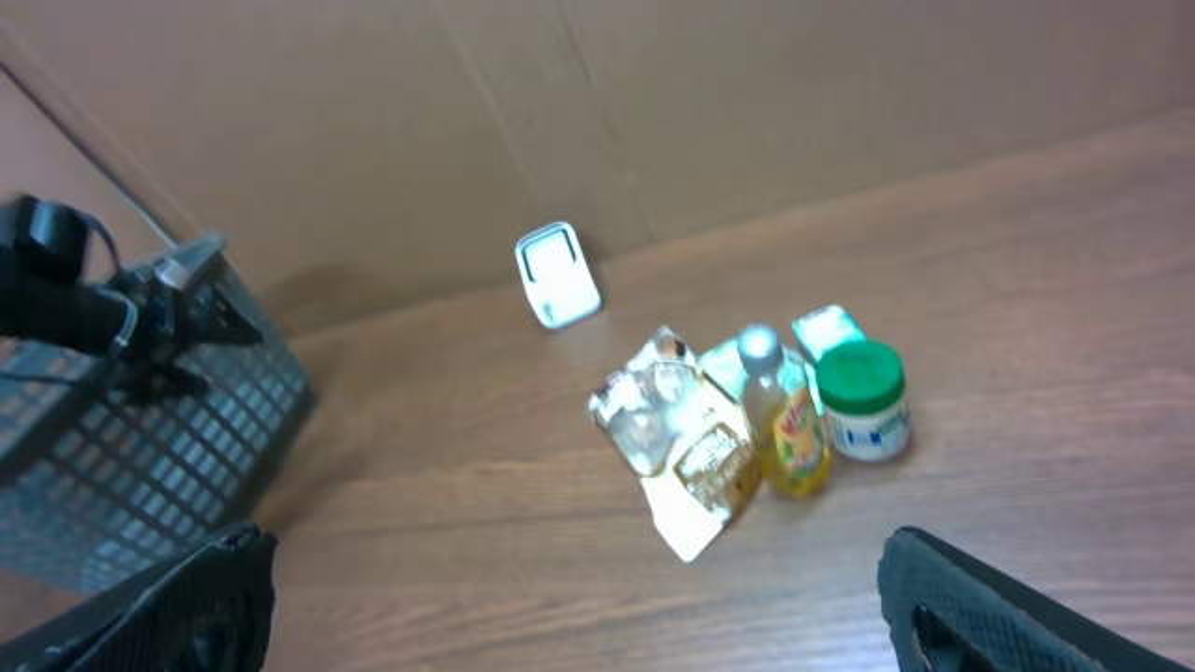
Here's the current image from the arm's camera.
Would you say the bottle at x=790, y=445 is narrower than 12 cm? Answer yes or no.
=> Yes.
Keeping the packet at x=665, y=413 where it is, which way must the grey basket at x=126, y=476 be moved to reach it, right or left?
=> right
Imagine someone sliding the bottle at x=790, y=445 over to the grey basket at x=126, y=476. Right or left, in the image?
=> left
